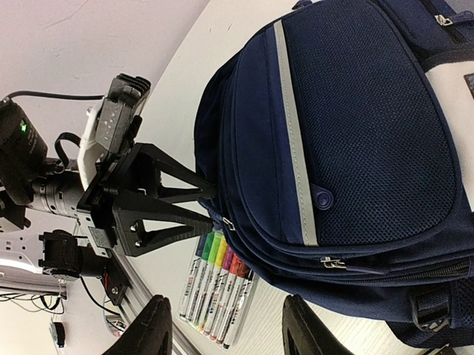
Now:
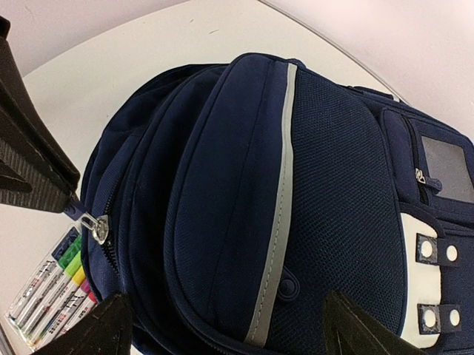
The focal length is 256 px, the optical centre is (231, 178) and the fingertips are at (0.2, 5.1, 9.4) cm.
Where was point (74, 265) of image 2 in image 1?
[213, 253]
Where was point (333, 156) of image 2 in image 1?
[336, 69]
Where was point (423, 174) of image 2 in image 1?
[445, 16]
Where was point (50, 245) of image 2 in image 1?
[192, 248]
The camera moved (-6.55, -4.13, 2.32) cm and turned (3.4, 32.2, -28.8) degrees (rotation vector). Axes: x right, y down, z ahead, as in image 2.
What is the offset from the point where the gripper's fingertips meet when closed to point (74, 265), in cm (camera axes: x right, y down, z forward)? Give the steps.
Same point in image 1: (213, 253)
Lens distortion: too large to triangulate
Depth by eye: about 21.6 cm
Right of the camera: about -16.0 cm
Down from the camera: about 9.0 cm
Offset = (right, down, depth) - fingertips = (-16.0, 9.0, 21.6) - (0.2, 5.1, 9.4) = (-16.2, 3.9, 12.2) cm
Between the fingers? no
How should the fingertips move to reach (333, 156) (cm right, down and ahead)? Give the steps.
Same point in image 1: (336, 69)
Lens distortion: too large to triangulate
Depth by eye: about 17.1 cm
Right of the camera: about 7.2 cm
Down from the camera: about -1.5 cm
Offset = (right, down, depth) - fingertips = (7.2, -1.5, 17.1) - (0.2, 5.1, 9.4) = (7.0, -6.6, 7.7) cm
Between the fingers? no
